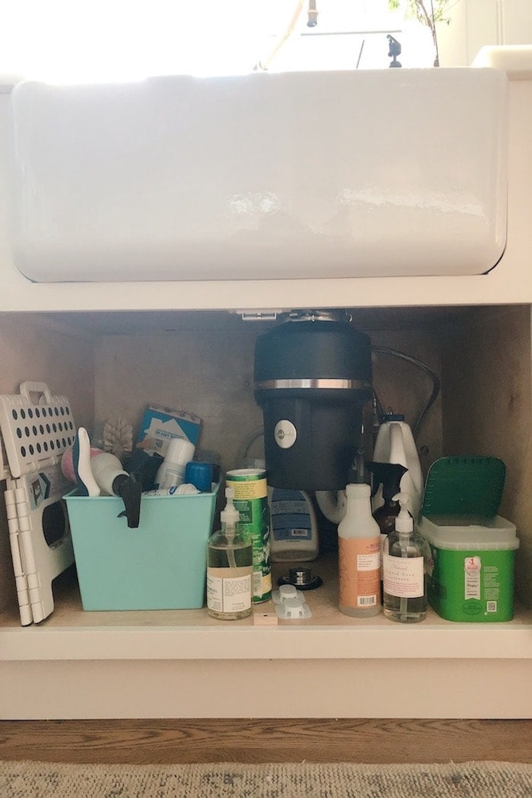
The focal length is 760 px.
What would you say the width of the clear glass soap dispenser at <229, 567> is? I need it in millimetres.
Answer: Maybe 73 millimetres.
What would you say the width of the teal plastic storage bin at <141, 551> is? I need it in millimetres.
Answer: Maybe 220 millimetres.
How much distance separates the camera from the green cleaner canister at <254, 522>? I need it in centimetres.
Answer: The camera is 130.9 centimetres from the green cleaner canister at <254, 522>.
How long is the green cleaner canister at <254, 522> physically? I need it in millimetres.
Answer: Probably 229 millimetres.
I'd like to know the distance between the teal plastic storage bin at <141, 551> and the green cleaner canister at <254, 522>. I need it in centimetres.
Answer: 19.8 centimetres
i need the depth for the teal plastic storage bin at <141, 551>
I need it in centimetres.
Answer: I'd say 127.5 centimetres.
